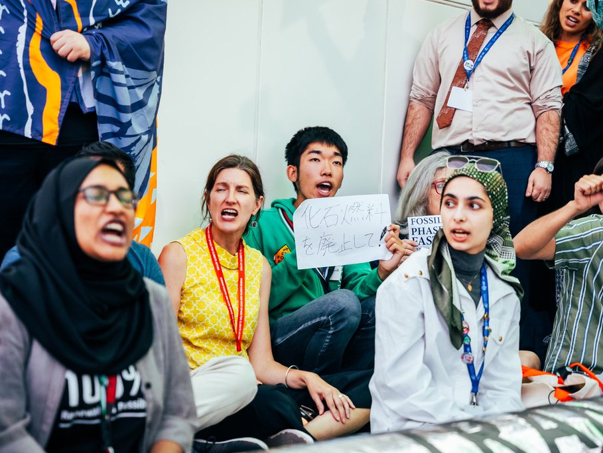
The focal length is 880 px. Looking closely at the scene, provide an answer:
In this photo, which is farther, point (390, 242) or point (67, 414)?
point (390, 242)

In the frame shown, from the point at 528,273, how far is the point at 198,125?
1867mm

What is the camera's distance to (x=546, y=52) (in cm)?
474

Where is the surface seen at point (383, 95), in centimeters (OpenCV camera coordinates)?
(48, -77, 518)

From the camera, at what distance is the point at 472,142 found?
468cm

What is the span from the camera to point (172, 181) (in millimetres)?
4338

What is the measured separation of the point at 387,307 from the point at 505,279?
451mm

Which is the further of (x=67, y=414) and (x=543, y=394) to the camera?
(x=543, y=394)

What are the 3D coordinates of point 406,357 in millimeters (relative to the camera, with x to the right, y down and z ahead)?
(343, 428, 2868)

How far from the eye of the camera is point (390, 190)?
206 inches

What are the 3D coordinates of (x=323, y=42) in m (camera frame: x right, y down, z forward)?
(0.12, -1.03, 4.92)

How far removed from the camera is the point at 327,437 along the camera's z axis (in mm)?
3296

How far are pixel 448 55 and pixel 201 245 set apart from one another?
84.5 inches

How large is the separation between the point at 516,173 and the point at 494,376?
1860 millimetres

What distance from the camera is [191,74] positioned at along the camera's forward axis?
4403mm

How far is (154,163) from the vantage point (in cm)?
378

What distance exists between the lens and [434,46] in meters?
5.01

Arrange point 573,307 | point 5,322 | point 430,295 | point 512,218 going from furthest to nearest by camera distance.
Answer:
point 512,218 > point 573,307 > point 430,295 > point 5,322

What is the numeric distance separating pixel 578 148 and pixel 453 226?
7.06ft

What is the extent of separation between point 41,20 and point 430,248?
1.52 meters

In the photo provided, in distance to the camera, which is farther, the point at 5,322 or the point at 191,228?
the point at 191,228

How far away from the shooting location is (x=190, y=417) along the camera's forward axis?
216cm

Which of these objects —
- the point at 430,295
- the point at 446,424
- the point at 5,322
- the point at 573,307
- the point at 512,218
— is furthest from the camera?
the point at 512,218
